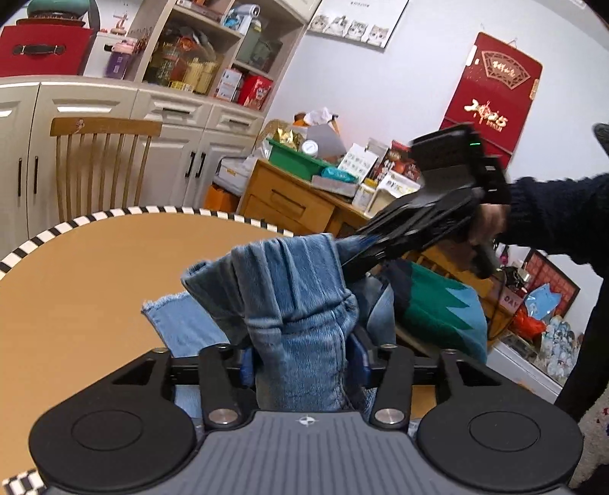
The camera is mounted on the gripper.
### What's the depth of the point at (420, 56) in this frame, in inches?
Approximately 43.8 in.

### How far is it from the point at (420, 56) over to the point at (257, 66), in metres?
Approximately 0.888 m.

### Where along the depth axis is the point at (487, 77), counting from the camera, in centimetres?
Approximately 100.6 cm.

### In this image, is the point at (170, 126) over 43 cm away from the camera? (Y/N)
Y.

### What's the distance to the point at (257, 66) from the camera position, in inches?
Approximately 52.2 in.

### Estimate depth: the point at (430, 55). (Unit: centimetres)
Approximately 108.9 cm.

